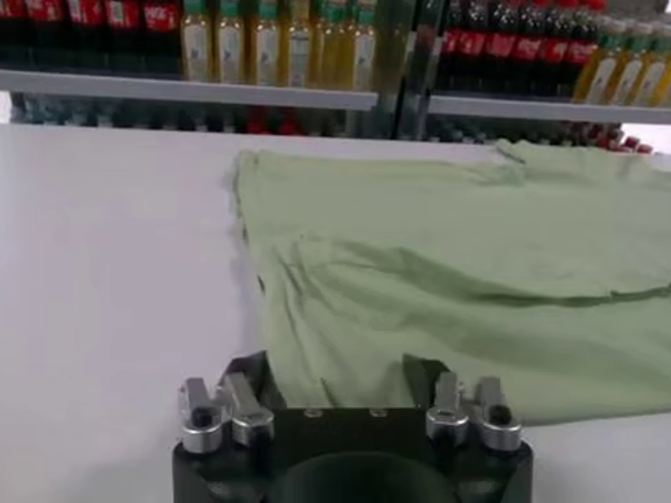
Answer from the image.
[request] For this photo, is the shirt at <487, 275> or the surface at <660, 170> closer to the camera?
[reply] The shirt at <487, 275>.
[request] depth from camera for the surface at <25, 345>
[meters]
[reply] Approx. 0.218 meters.
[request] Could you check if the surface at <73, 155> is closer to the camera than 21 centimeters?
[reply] No.
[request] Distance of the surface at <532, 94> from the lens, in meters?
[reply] Approx. 1.155 meters.
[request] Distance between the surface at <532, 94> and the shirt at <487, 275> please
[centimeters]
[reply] Approx. 100.4 centimeters.
